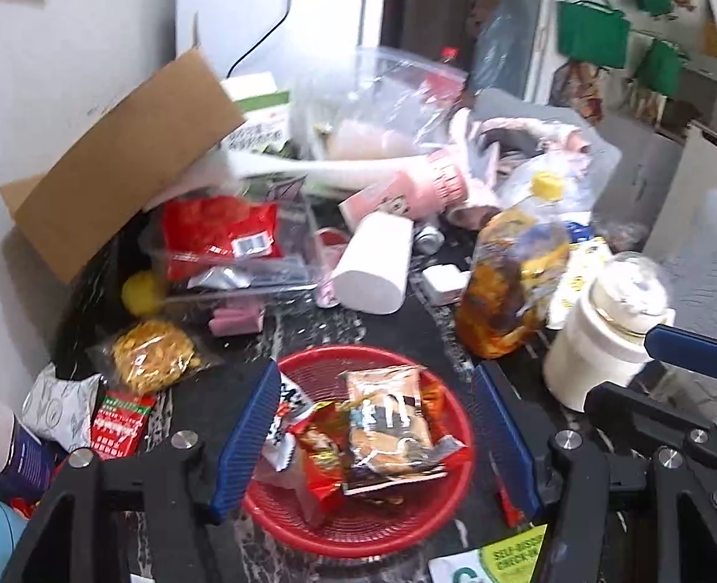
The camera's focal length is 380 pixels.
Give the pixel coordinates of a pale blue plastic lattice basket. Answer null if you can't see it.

null

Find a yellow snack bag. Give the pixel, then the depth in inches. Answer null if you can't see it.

(151, 356), 12.8 inches

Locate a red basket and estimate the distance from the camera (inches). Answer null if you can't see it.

(368, 533), 9.4 inches

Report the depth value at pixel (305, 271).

16.3 inches

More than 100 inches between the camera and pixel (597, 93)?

No

